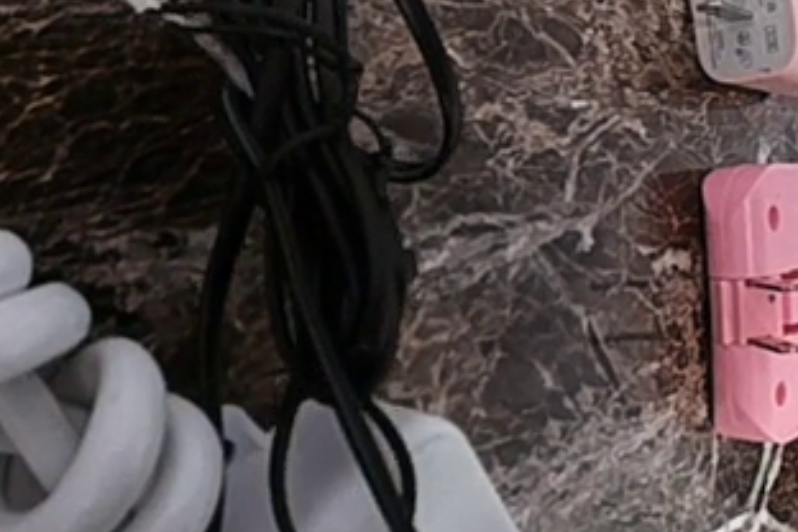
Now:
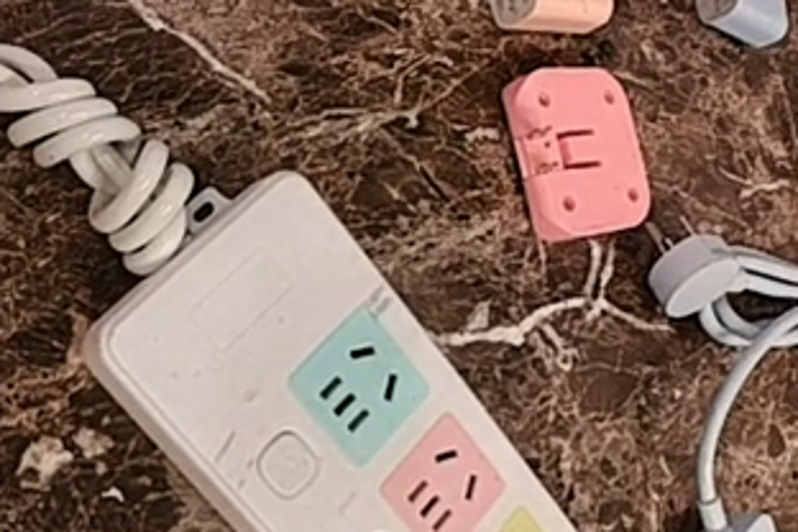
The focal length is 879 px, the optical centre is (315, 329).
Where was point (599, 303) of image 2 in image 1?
[760, 516]
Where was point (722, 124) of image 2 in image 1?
out of view
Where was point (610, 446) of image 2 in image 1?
out of view
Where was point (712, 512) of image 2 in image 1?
out of view
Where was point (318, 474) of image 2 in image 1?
out of view
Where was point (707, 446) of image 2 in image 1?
out of view
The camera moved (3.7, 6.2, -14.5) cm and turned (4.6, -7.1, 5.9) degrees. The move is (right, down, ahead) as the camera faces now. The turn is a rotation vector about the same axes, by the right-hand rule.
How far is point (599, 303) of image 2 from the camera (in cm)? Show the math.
Match in image 1: (760, 516)
Lens distortion: too large to triangulate
Depth ~ 33.3 cm
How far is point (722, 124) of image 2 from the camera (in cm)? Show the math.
Match in image 1: out of view, so can't triangulate
Depth ~ 38.3 cm
